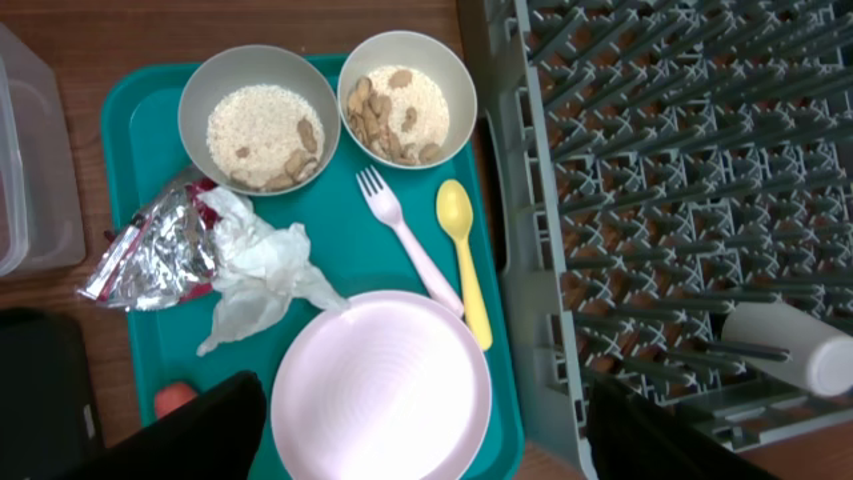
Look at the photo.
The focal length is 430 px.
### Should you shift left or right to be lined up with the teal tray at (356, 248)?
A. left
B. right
A. left

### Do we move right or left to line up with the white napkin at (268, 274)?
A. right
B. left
B. left

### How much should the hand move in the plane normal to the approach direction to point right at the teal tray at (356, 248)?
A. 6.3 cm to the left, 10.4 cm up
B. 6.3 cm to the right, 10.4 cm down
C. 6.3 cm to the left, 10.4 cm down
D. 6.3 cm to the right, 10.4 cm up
C. 6.3 cm to the left, 10.4 cm down

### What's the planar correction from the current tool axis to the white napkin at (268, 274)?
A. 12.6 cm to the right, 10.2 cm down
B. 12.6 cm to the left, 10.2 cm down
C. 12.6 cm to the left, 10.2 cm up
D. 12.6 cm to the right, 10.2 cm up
B. 12.6 cm to the left, 10.2 cm down

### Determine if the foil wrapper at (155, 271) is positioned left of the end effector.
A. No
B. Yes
B. Yes

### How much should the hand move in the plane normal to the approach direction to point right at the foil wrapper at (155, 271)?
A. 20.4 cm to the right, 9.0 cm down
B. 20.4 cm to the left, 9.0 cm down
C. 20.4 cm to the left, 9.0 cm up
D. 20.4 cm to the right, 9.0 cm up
B. 20.4 cm to the left, 9.0 cm down

